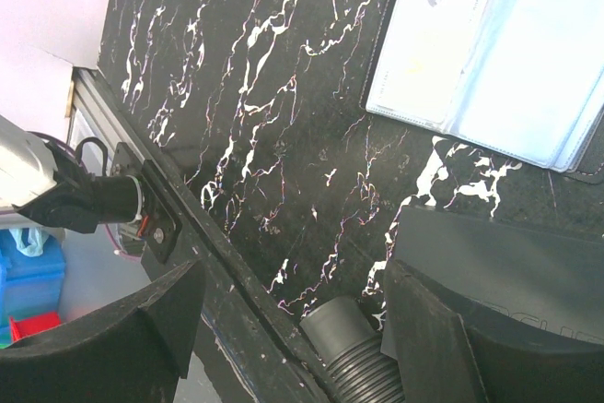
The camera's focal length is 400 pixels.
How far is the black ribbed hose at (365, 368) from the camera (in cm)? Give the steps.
Real size ≈ 4.0 cm
Edges: (335, 384), (387, 357)
Apparent size = √((387 − 335)² + (384 − 357)²) = 59 px
Distance from the camera = focal length × real size ÷ apparent size = 400 × 4.0 ÷ 59 = 27.1 cm
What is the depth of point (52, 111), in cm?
70.8
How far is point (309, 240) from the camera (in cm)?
33.7
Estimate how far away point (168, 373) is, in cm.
10.8
